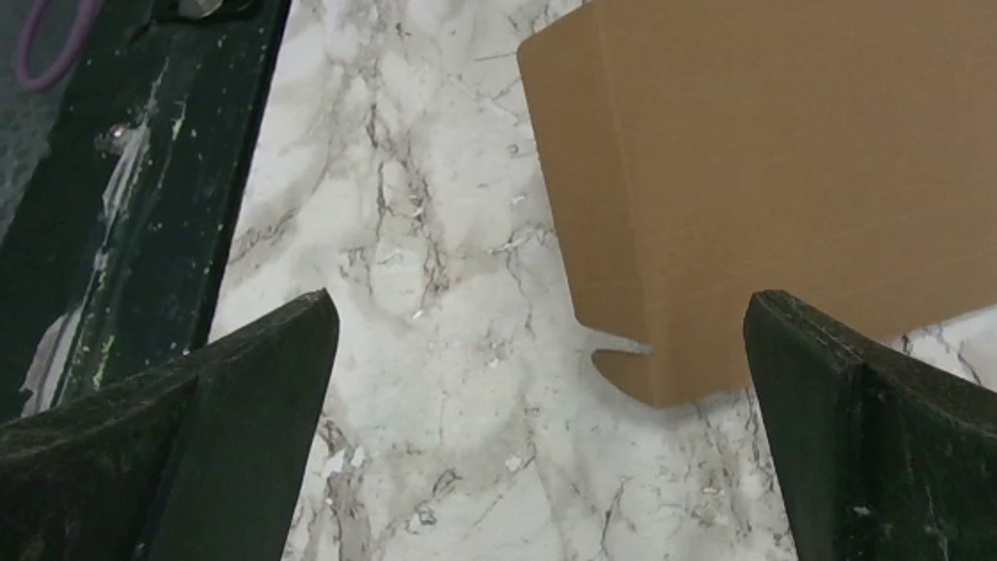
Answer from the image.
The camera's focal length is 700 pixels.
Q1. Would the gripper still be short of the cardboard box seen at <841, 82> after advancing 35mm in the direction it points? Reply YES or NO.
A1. YES.

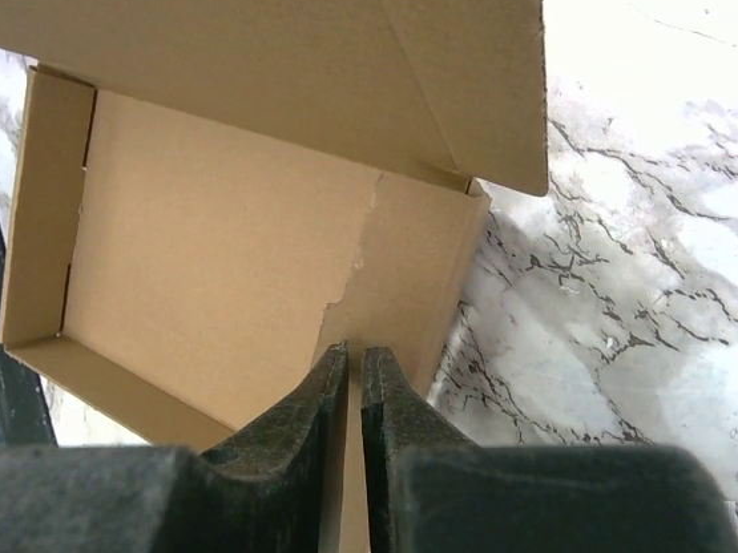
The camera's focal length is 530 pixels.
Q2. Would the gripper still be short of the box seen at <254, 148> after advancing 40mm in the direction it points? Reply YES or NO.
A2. YES.

